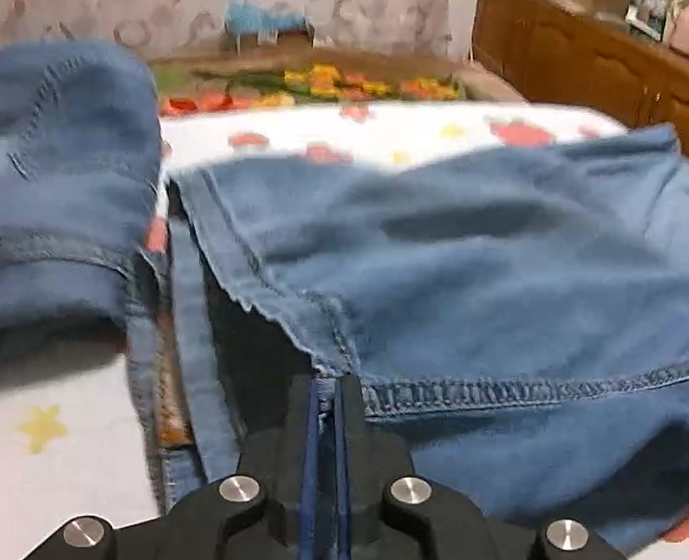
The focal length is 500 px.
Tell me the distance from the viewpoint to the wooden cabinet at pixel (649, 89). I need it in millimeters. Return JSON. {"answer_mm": 1349}
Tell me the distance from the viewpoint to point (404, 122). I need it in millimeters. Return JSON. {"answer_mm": 453}
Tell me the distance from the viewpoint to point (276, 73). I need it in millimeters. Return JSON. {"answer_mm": 1243}
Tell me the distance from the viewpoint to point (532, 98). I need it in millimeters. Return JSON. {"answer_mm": 1887}
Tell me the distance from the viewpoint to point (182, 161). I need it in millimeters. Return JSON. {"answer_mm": 365}
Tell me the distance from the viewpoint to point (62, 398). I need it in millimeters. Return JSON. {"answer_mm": 199}
